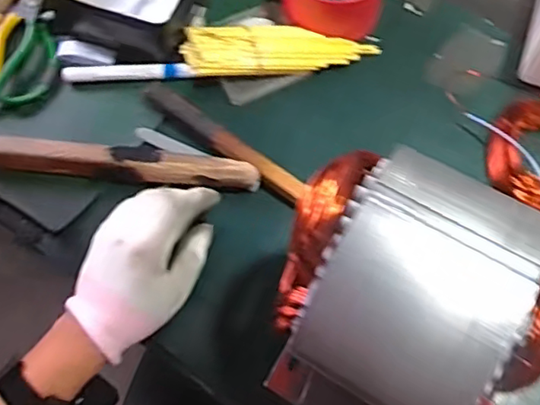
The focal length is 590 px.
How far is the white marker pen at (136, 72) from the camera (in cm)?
59.8
